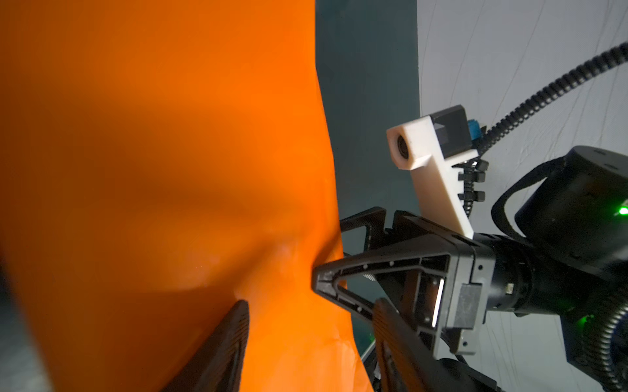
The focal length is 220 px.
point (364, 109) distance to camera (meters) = 0.30
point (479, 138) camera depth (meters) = 0.15
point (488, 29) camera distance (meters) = 0.42
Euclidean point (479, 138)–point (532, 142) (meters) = 0.40
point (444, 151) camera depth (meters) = 0.14
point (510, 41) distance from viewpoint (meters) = 0.40
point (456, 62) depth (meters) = 0.46
